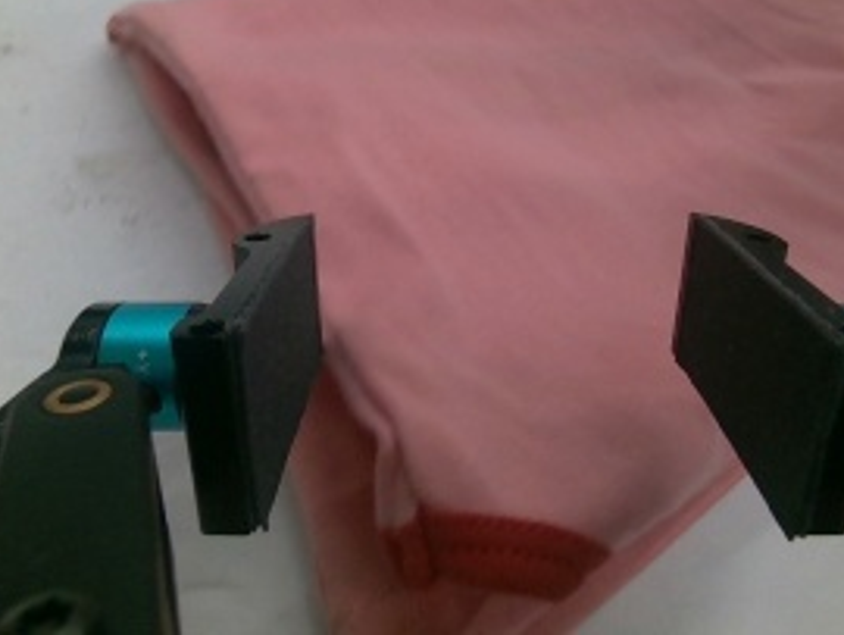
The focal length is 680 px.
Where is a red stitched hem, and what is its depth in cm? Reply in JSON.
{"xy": [498, 548], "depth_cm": 9.9}
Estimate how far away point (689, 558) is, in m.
0.13
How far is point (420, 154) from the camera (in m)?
0.18
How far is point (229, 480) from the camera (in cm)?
7.3
